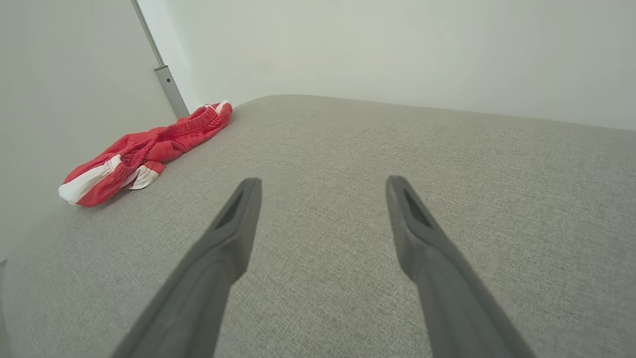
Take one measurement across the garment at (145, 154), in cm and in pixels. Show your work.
Physical size ≈ 25.8 cm
Endpoints: (72, 203), (226, 101)
Size in pixels = √((226 - 72)² + (203 - 101)²) = 185 px
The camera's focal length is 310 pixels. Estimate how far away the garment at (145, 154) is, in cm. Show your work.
Distance = focal length × physical size / size in pixels = 310 × 25.8 / 185 = 43.2 cm
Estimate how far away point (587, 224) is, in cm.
20.2
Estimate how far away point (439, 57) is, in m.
0.546
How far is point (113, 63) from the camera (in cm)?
88.8
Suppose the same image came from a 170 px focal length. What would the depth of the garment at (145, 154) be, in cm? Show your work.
Distance = focal length × physical size / size in pixels = 170 × 25.8 / 185 = 23.7 cm
